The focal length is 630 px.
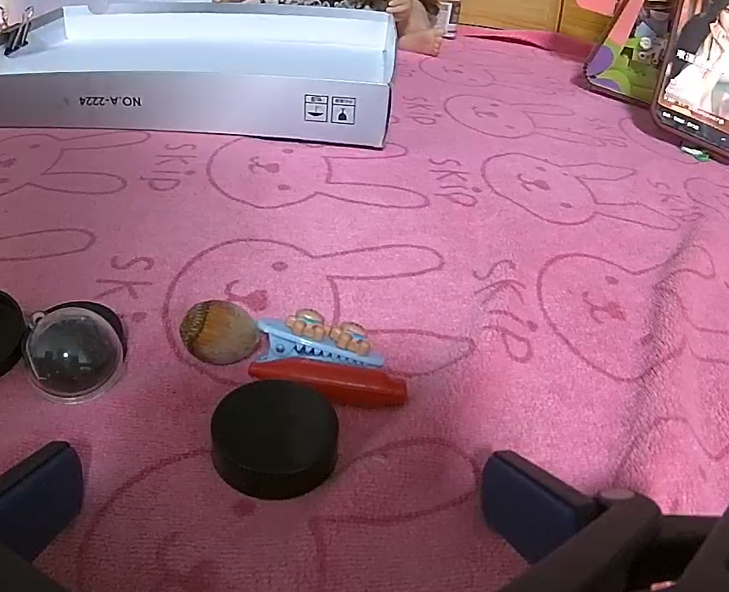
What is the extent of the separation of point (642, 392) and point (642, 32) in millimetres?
384

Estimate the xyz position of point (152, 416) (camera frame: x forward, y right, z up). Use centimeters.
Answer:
(16.8, -5.9, -3.4)

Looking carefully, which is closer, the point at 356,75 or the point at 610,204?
the point at 610,204

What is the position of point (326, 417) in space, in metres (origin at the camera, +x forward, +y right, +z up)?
(0.162, -0.010, -0.031)

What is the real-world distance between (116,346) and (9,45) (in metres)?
0.38

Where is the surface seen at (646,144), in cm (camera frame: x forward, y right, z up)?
(40.4, 19.9, 10.5)

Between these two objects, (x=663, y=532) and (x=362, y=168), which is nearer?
(x=663, y=532)

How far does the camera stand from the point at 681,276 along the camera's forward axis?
0.25 m

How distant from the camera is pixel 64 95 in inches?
12.34

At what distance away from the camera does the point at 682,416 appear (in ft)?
0.59

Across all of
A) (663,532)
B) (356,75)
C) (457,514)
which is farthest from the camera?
(356,75)

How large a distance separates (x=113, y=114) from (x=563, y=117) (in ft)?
0.98

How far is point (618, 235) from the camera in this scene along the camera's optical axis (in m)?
0.28

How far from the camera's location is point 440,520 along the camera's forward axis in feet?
0.49

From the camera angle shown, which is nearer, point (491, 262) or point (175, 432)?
point (175, 432)

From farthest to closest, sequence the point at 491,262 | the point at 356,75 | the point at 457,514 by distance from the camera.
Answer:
the point at 356,75 > the point at 491,262 > the point at 457,514

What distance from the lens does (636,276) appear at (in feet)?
0.84

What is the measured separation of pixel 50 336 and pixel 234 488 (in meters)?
0.07

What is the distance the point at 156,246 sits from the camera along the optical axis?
0.774ft

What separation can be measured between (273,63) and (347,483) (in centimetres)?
36.5

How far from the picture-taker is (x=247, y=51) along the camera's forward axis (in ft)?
1.52

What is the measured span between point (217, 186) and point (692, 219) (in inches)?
9.68

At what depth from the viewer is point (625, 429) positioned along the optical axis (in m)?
0.18
